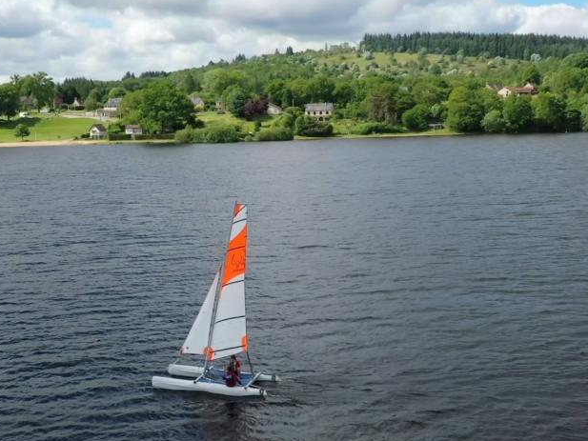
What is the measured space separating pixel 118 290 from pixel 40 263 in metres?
14.4

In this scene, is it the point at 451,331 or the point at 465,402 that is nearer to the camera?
the point at 465,402

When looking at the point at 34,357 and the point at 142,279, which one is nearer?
the point at 34,357

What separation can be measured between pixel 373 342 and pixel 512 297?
1503cm

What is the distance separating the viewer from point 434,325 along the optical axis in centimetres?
4930

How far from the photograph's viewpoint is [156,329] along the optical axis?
4975 centimetres

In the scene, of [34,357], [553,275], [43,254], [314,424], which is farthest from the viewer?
[43,254]

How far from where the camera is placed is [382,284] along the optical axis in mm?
59263

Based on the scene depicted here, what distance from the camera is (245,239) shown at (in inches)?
1563

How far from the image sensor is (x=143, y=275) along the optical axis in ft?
210

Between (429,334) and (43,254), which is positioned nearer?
(429,334)

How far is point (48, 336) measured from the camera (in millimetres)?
48460

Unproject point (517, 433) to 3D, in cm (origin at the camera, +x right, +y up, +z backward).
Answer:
(1175, -1125, -3488)

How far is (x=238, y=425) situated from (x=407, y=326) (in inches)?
683

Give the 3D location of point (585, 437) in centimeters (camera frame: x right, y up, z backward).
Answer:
(1509, -1125, -3427)

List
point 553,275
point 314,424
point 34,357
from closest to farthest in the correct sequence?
point 314,424 < point 34,357 < point 553,275

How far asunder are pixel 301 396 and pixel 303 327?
10.8 meters

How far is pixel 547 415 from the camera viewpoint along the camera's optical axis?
36579 mm

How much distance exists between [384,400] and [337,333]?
1018 centimetres

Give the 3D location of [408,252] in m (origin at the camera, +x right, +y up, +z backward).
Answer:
(12.03, -3.41, -69.67)

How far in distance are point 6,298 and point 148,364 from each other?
20.5m

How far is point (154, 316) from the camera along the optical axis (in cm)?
5247

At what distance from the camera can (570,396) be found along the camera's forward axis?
38468 millimetres
